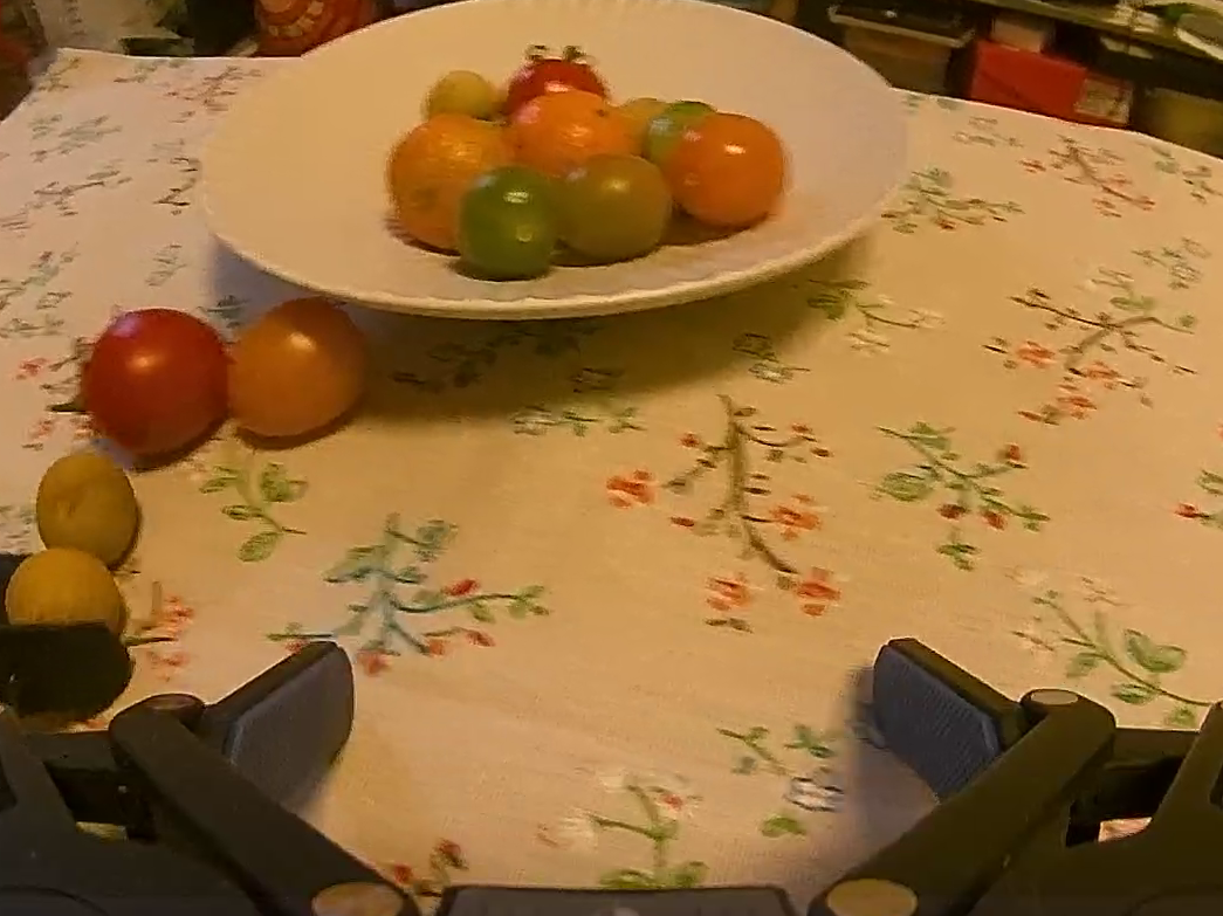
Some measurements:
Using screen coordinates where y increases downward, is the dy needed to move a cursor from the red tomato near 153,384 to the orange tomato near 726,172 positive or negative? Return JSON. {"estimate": "negative"}
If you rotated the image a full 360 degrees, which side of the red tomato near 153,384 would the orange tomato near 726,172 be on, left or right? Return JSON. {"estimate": "right"}
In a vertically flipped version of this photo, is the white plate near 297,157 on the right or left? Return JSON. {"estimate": "left"}
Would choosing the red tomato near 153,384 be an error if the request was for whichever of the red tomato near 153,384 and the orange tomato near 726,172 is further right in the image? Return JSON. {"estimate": "yes"}
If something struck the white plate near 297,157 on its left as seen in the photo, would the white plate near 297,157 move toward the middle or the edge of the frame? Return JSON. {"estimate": "the middle"}
